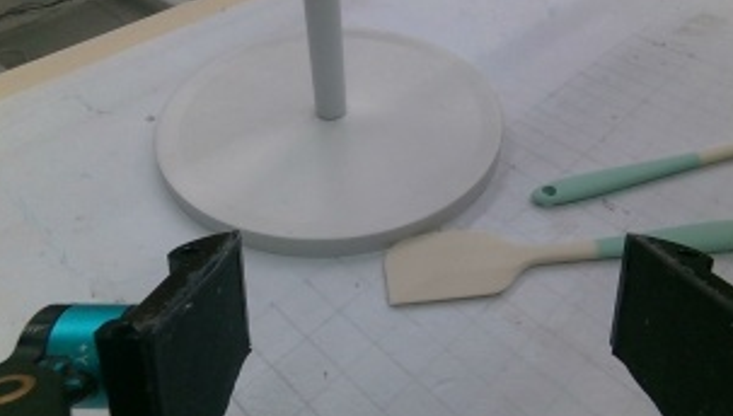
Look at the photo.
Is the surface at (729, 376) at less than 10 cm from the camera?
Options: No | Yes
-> Yes
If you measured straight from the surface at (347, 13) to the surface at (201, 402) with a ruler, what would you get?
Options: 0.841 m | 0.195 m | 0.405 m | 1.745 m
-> 0.405 m
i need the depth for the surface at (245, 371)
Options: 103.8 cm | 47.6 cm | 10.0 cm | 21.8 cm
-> 21.8 cm
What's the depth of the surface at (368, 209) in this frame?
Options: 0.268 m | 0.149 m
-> 0.268 m
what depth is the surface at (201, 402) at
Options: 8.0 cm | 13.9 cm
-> 8.0 cm
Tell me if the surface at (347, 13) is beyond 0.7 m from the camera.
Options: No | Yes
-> No
